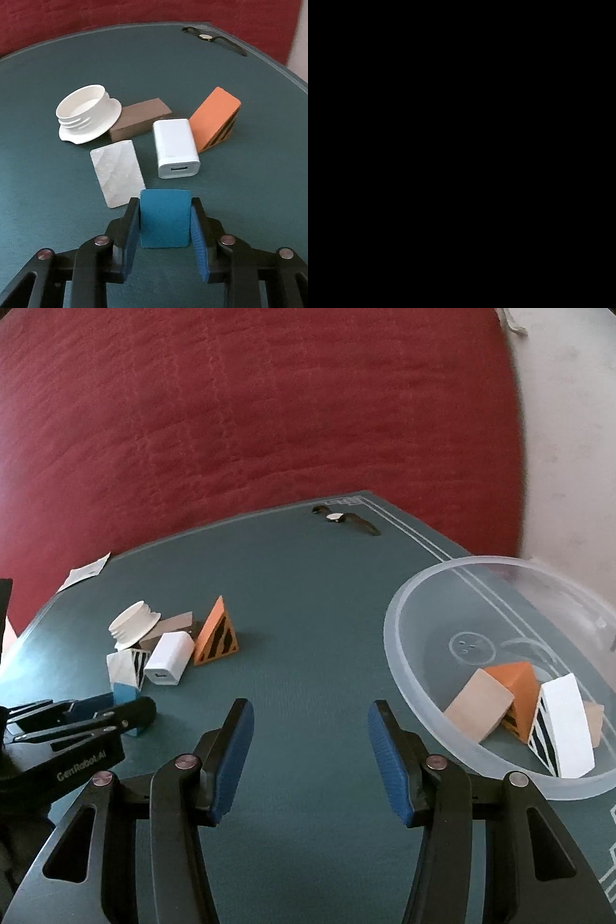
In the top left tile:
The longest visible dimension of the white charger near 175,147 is 0.046 m.
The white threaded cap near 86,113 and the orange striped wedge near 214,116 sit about 0.106 m from each other.
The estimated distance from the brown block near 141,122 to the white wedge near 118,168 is 0.054 m.
